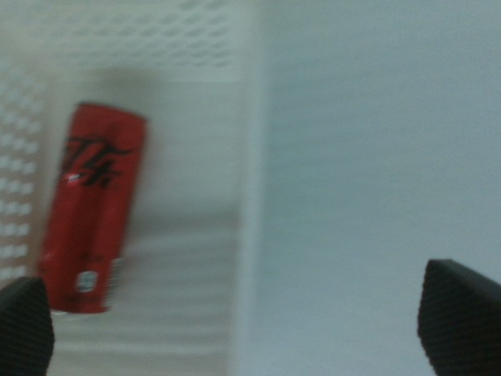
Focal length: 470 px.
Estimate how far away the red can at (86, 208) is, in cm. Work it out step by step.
True size ≈ 4.9 cm
Edges: (53, 201), (128, 217)
Size in pixels = √((128 − 53)² + (217 − 201)²) = 77 px
Depth = focal length × true size ÷ size in pixels = 470 × 4.9 ÷ 77 = 29.9 cm
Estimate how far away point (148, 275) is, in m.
0.350
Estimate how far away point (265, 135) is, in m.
0.373
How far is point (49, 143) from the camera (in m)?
0.365
